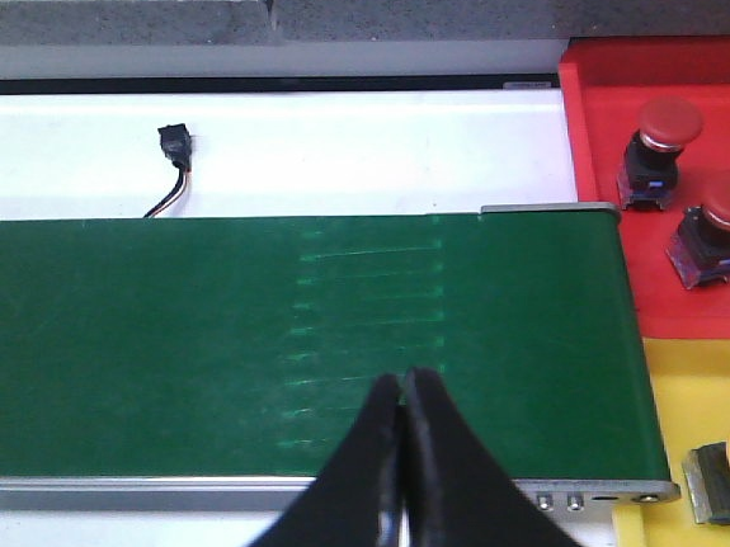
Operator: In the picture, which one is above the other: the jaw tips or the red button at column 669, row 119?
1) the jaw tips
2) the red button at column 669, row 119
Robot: 2
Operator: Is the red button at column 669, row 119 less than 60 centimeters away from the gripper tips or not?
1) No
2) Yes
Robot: 2
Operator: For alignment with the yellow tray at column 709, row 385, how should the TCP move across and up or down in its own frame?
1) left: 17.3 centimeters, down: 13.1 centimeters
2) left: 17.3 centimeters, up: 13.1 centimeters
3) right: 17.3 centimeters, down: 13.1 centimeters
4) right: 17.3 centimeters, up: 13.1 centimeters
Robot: 3
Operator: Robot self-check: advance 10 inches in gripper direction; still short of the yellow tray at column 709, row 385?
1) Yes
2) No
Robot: 2
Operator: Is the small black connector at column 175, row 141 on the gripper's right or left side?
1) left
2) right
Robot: 1
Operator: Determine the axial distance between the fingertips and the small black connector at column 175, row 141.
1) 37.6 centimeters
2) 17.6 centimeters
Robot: 1
